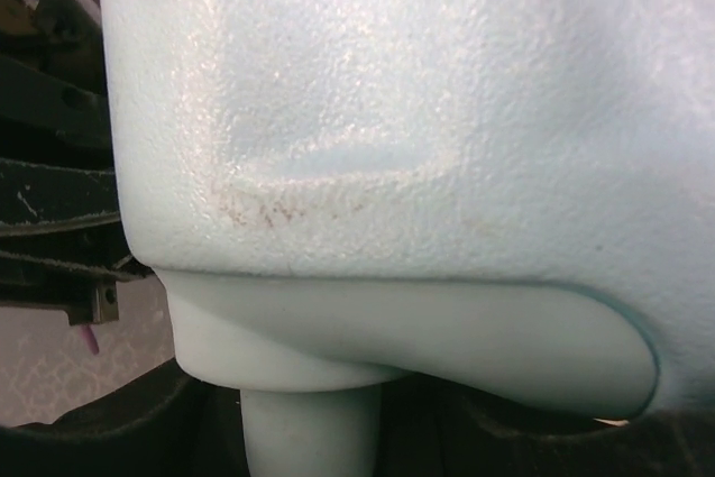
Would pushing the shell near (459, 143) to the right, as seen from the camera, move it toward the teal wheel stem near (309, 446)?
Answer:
No.
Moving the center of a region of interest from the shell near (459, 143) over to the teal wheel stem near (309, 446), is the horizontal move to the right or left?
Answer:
Left.
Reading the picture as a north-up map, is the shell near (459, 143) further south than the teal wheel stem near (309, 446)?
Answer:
No.
